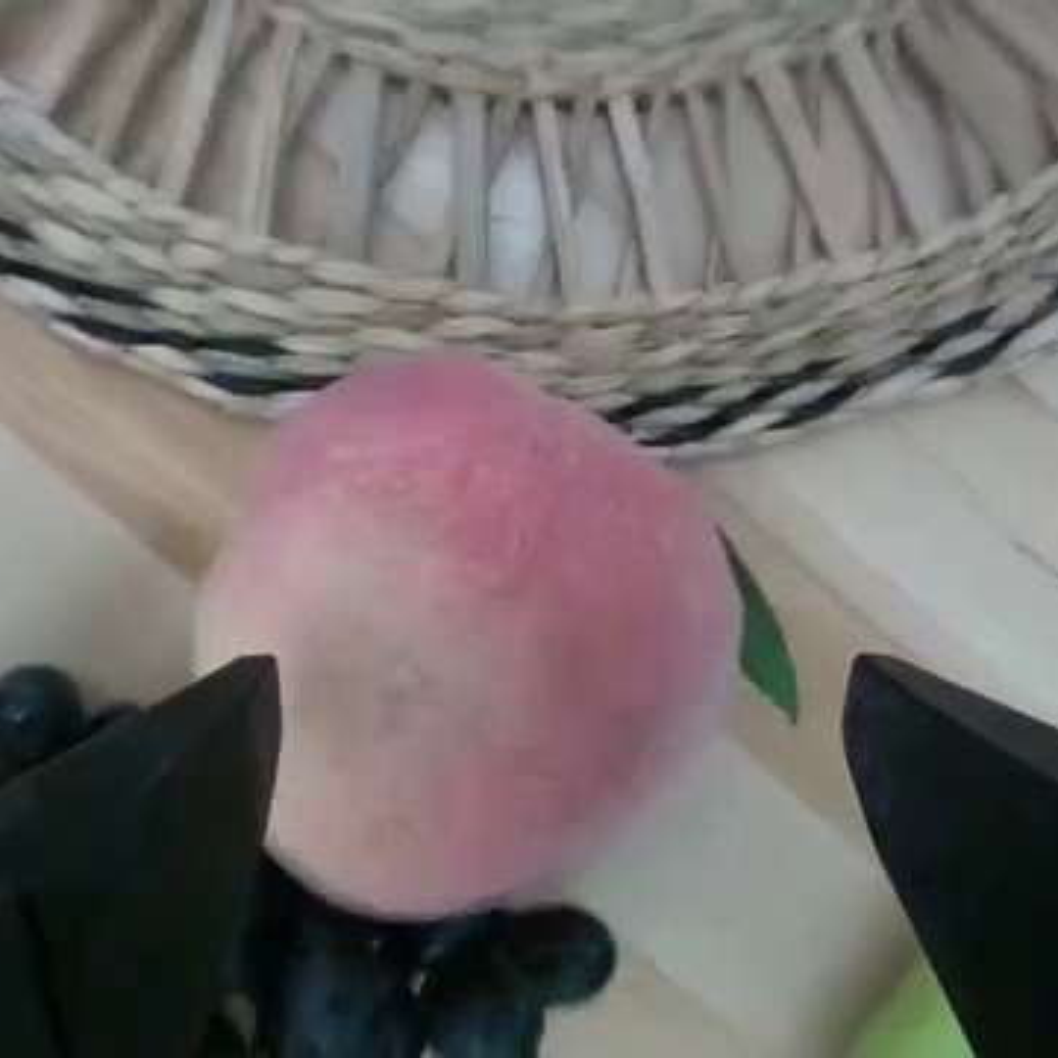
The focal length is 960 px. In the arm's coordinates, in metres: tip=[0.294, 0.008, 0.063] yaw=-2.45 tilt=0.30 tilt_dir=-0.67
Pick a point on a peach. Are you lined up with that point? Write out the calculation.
Peach: pixel (468, 636)
Going straight down, the gripper lands at: (563, 667)
Offset right in the image ≈ -0.012 m
Offset up in the image ≈ 0.004 m
Image right, in the arm's axes = (cos(yaw), sin(yaw)) = (cos(-2.45), sin(-2.45)) = (-0.770, -0.638)
Image up, in the arm's axes = (-sin(yaw), cos(yaw)) = (0.638, -0.770)
Move = offset right * image right + offset up * image up = -0.012 * (-0.770, -0.638) + 0.004 * (0.638, -0.770) = (0.012, 0.005) m
Goal = tip + move = (0.294, 0.008) + (0.012, 0.005) = (0.306, 0.013) m
Distance to move = sqrt(0.012^2 + 0.005^2) = 0.013 m
Lined up (within 0.02 m)? 0.013 < 0.02, so yes
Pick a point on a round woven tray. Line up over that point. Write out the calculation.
Round woven tray: pixel (706, 177)
Going straight down, the gripper lands at: (563, 667)
Offset right in the image ≈ 0.025 m
Offset up in the image ≈ 0.076 m
Image right, in the arm's axes = (cos(yaw), sin(yaw)) = (cos(-2.45), sin(-2.45)) = (-0.770, -0.638)
Image up, in the arm's axes = (-sin(yaw), cos(yaw)) = (0.638, -0.770)
Move = offset right * image right + offset up * image up = 0.025 * (-0.770, -0.638) + 0.076 * (0.638, -0.770) = (0.029, -0.074) m
Goal = tip + move = (0.294, 0.008) + (0.029, -0.074) = (0.323, -0.066) m
Distance to move = sqrt(0.029^2 + (-0.074)^2) = 0.079 m
Lined up before moving (within 0.02 m)? 0.079 >= 0.02, so no
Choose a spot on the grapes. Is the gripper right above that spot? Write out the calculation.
Grapes: pixel (36, 709)
Going straight down, the gripper lands at: (563, 667)
Offset right in the image ≈ -0.087 m
Offset up in the image ≈ -0.015 m
Image right, in the arm's axes = (cos(yaw), sin(yaw)) = (cos(-2.45), sin(-2.45)) = (-0.770, -0.638)
Image up, in the arm's axes = (-sin(yaw), cos(yaw)) = (0.638, -0.770)
Move = offset right * image right + offset up * image up = -0.087 * (-0.770, -0.638) + (-0.015) * (0.638, -0.770) = (0.057, 0.067) m
Goal = tip + move = (0.294, 0.008) + (0.057, 0.067) = (0.351, 0.075) m
Distance to move = sqrt(0.057^2 + 0.067^2) = 0.088 m
Lined up (within 0.02 m)? 0.088 >= 0.02, so no
